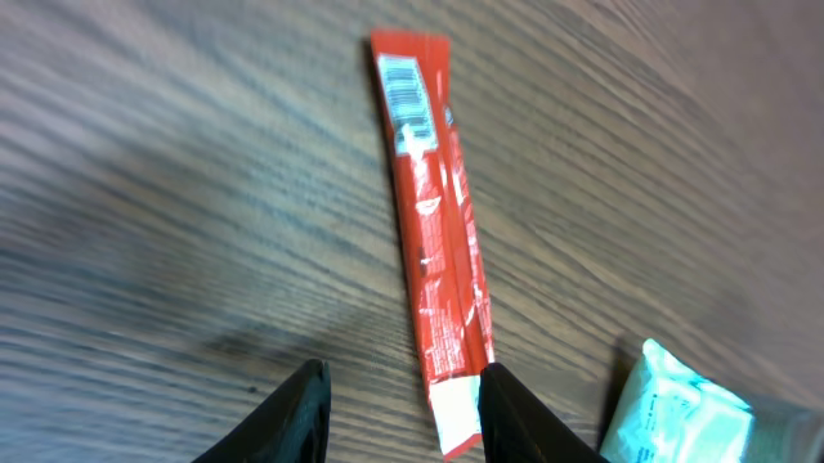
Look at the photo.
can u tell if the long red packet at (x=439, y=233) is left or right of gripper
right
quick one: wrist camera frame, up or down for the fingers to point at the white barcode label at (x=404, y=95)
up
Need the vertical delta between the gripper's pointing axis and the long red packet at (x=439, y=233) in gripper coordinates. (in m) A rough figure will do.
0.01 metres up
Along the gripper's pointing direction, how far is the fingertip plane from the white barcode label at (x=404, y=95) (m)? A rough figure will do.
0.07 metres
